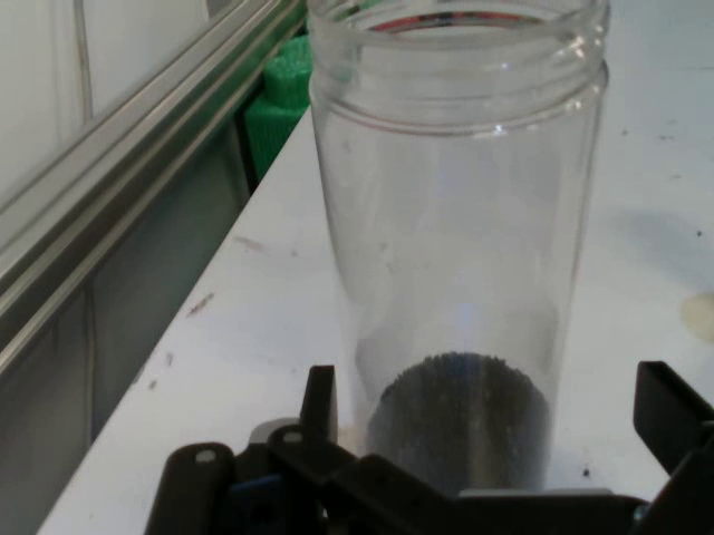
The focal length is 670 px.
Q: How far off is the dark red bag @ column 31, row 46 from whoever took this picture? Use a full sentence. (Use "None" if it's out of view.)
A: None
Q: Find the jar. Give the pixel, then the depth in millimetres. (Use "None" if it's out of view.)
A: column 457, row 222, 147mm
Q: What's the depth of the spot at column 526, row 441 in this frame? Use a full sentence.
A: From the viewpoint of this photo, the spot at column 526, row 441 is 200mm away.
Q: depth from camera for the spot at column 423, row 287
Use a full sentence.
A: The camera depth at the spot at column 423, row 287 is 159mm.
